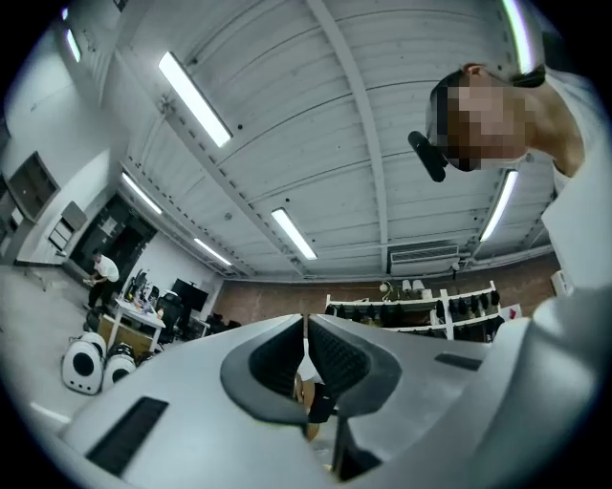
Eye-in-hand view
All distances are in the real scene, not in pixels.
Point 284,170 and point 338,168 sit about 0.70 meters from each other.
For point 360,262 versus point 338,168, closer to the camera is point 338,168.
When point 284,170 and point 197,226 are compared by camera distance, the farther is point 197,226.
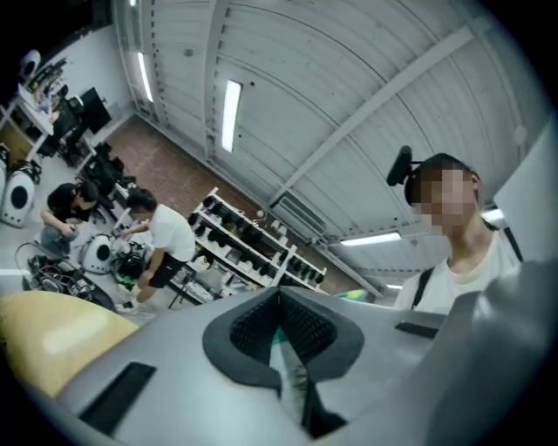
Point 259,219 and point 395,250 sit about 3.20 meters from each other.
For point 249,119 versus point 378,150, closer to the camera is point 378,150.
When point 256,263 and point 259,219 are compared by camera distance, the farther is point 259,219.
